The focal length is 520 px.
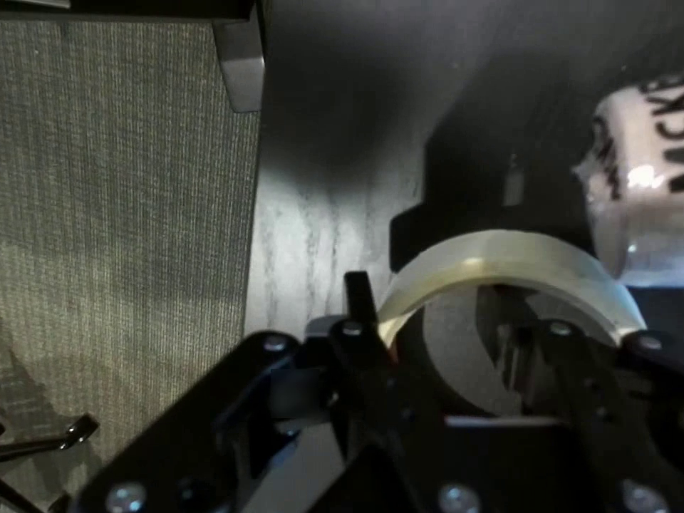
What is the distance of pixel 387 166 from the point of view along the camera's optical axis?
178mm

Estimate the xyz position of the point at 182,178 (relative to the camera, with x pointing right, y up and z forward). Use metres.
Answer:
(-0.350, 0.171, 1.139)

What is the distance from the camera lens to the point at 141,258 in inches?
49.62

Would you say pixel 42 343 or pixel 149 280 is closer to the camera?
pixel 149 280

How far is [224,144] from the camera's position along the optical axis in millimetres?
1079

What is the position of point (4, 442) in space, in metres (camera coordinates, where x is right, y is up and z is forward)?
(-1.106, -0.609, 1.696)

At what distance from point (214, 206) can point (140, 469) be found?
109.9 centimetres

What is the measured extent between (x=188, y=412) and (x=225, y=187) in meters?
1.061

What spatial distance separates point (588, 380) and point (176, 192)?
3.763 ft

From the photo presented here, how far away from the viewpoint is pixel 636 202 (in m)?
0.124

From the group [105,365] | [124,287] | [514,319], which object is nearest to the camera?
[514,319]

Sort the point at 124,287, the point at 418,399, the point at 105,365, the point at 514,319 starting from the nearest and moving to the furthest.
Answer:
the point at 418,399, the point at 514,319, the point at 124,287, the point at 105,365

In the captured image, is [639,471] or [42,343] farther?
[42,343]

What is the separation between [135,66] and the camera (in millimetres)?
1063

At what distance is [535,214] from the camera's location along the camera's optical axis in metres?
0.171

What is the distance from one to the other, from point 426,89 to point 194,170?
3.362ft

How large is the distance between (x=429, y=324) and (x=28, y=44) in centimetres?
124.5

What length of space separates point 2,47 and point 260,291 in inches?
49.08

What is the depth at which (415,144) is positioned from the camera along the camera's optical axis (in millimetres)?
172

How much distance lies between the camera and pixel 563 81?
0.504 feet

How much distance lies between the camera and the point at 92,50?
1074 mm

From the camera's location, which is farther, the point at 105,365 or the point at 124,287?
the point at 105,365

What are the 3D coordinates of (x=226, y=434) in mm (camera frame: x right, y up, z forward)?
(-21, -32, 93)
